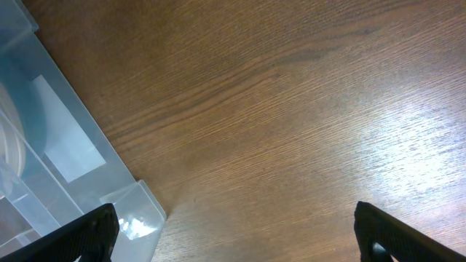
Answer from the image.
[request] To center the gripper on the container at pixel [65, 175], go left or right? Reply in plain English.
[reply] Relative to the end effector, the container at pixel [65, 175] falls on the left.
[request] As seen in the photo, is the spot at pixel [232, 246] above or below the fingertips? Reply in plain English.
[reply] In the photo, the spot at pixel [232, 246] is below the fingertips.
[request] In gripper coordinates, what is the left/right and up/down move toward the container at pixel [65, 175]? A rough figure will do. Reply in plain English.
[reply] The sideways and vertical offset from the gripper's axis to the container at pixel [65, 175] is 22cm to the left and 11cm down.
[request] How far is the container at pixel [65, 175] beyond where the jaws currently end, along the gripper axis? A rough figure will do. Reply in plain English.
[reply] In the pointing direction, the distance still to close between the jaws and the container at pixel [65, 175] is 19cm.
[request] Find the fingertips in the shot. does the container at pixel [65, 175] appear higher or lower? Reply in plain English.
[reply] In the shot, the container at pixel [65, 175] appears higher than the fingertips.
